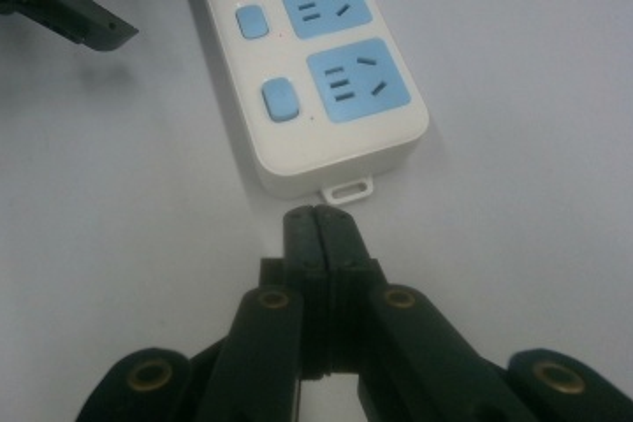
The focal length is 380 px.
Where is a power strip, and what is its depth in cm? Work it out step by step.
Position in the image: (322, 87)
Edges: (241, 112), (403, 63)
Span in pixels = √((403 - 241)² + (112 - 63)²) = 169 px
True span ≈ 7.1 cm
Depth = focal length · true span / span in pixels = 380 · 7.1 / 169 = 16.0 cm
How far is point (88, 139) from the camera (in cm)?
18.4
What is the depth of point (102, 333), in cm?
15.7
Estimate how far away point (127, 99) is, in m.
0.190
